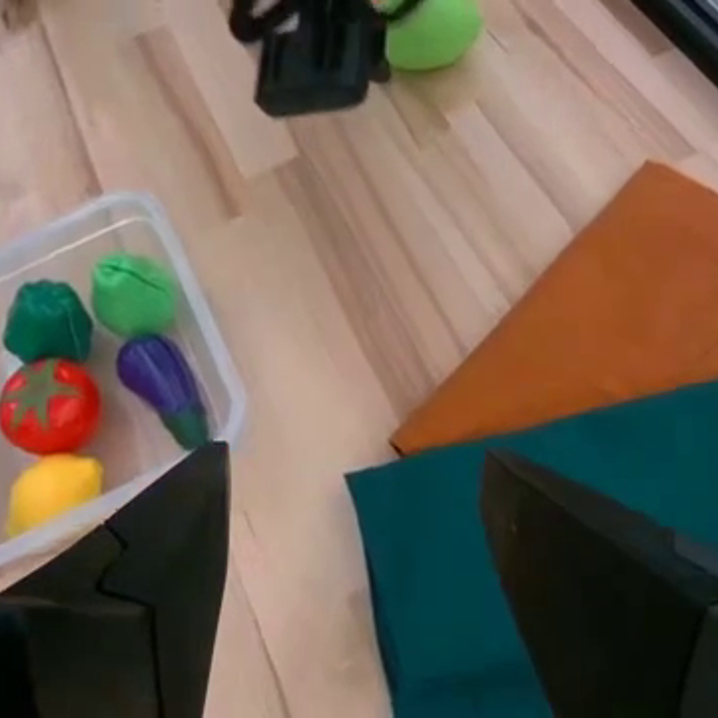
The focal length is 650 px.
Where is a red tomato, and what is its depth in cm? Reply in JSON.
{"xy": [48, 405], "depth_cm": 34.1}
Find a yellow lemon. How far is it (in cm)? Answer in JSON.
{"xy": [60, 491], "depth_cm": 33.0}
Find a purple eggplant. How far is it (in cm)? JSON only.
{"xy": [162, 383], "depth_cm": 35.2}
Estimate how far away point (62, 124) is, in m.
0.486
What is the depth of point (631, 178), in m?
0.384
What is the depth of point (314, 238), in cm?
41.3
